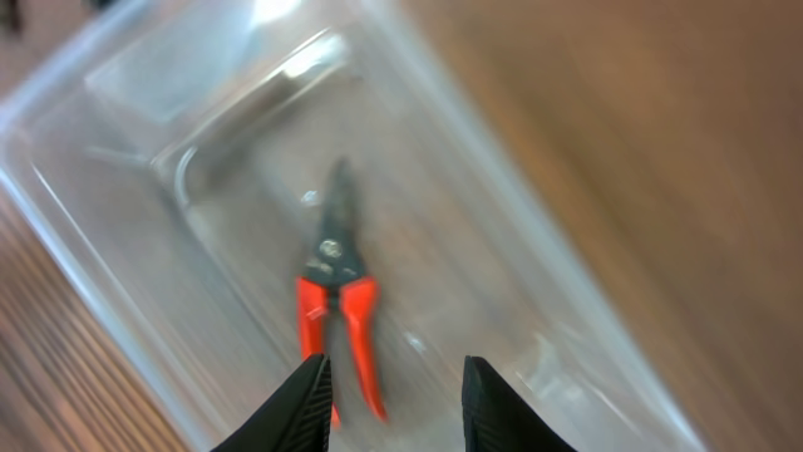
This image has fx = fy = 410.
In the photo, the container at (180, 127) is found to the left of the gripper.
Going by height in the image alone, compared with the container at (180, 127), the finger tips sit lower.
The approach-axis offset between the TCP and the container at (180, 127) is 21 cm.
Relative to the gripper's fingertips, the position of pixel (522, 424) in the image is lower.
